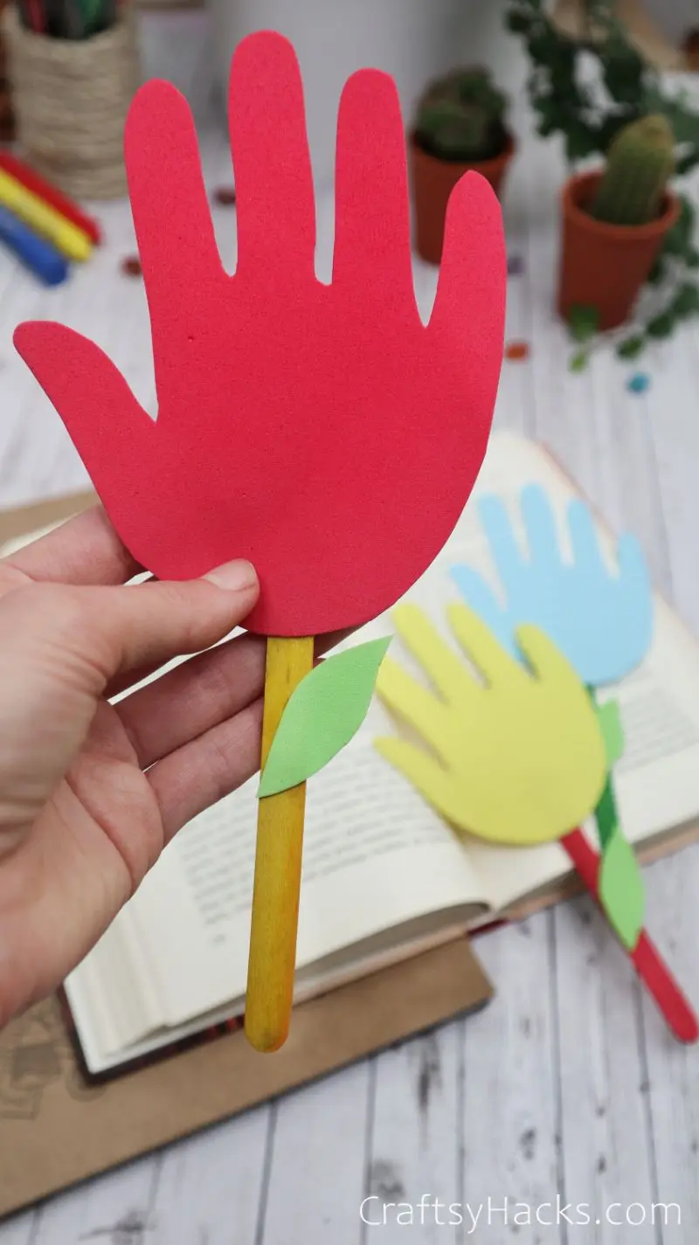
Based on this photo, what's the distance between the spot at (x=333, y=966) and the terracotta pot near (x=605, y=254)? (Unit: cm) 33.3
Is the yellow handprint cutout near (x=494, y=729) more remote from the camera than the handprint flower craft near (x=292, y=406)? yes
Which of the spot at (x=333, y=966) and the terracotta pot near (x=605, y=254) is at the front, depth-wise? spot at (x=333, y=966)
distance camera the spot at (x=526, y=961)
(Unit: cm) 40.9
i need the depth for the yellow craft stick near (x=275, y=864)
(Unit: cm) 32.8
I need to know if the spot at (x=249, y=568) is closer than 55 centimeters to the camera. yes
